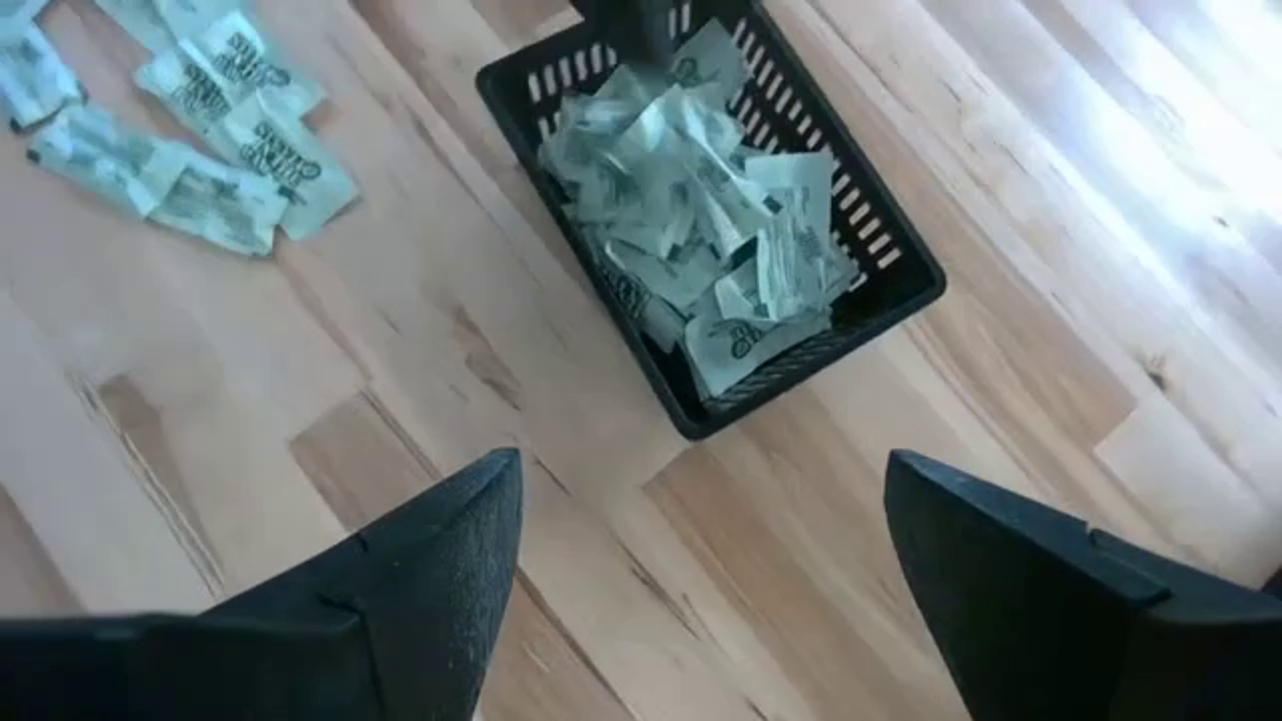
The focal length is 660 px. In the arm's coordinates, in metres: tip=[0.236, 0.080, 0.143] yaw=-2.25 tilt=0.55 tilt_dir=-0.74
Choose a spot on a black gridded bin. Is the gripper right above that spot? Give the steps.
Black gridded bin: at (786, 113)
Spot straight below the gripper: (666, 483)
Gap right in the picture ≈ 0.047 m
Gap up in the picture ≈ 0.144 m
Picture right, in the arm's axes = (cos(yaw), sin(yaw)) = (cos(-2.25), sin(-2.25)) = (-0.628, -0.778)
Picture up, in the arm's axes = (-sin(yaw), cos(yaw)) = (0.778, -0.628)
Move = gap right * picture right + gap up * picture up = 0.047 * (-0.628, -0.778) + 0.144 * (0.778, -0.628) = (0.083, -0.127) m
New position = tip + move = (0.236, 0.080) + (0.083, -0.127) = (0.319, -0.047) m
Distance to move = sqrt(0.083^2 + (-0.127)^2) = 0.152 m
Lined up (within 0.02 m)? 0.152 >= 0.02, so no
